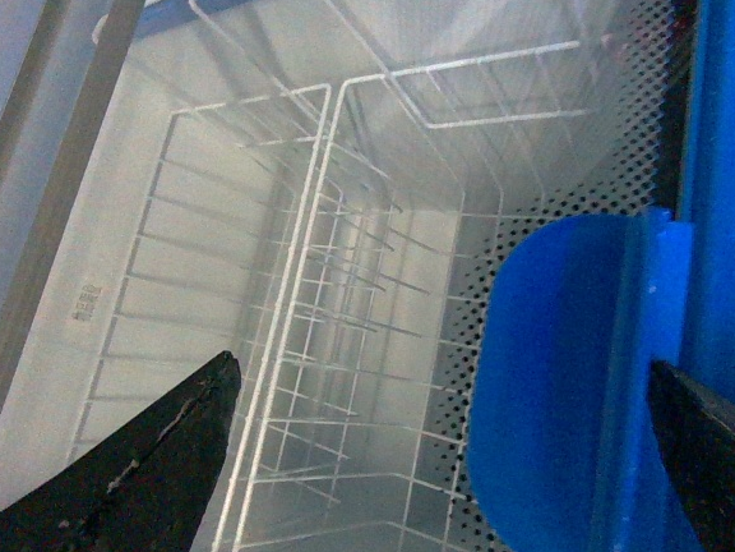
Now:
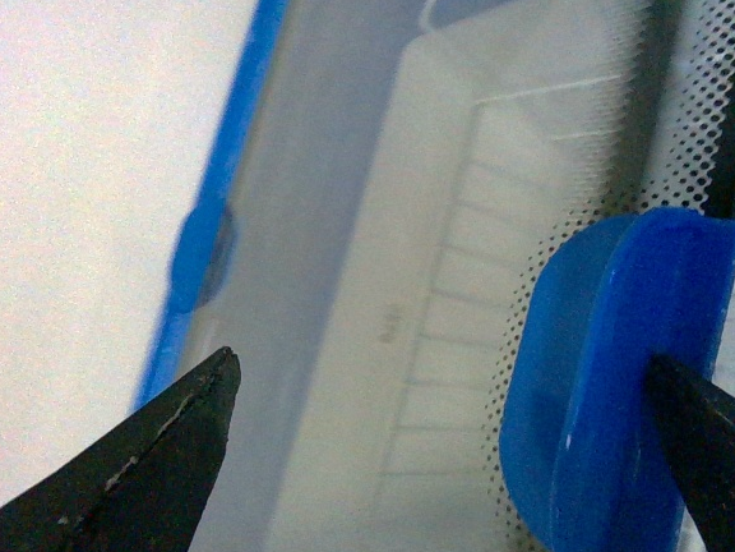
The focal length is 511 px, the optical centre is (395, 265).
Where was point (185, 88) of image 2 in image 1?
out of view
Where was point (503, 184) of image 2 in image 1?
[201, 185]
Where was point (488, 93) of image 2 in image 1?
[185, 109]
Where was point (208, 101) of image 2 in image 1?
out of view
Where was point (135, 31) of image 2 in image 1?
out of view
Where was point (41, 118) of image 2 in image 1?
out of view
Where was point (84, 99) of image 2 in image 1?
out of view
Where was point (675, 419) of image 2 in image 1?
on the gripper
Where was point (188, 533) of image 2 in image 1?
on the gripper
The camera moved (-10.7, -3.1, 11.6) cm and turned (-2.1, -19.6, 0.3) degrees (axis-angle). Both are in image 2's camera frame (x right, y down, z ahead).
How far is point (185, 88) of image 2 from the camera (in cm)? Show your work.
Match in image 1: out of view, so can't triangulate
Depth by eye ≈ 35.6 cm
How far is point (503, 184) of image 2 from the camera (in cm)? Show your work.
Match in image 1: (201, 185)
Lens distortion: small
Without the rotation = (201, 185) rotated by (2.1, 19.6, -0.3) degrees = (383, 172)
Shift in x = 383 - 503 = -120 px
Pixels from centre = 383 - 395 = -12 px
Depth = (focal length × move right - pixels from centre × move ahead) / shift = (511 × (-10.7) - (-12) × 11.6) / (-120) = (-5467.7 - (-139.2)) / (-120) = -5328.5 / (-120) = 44.4 cm
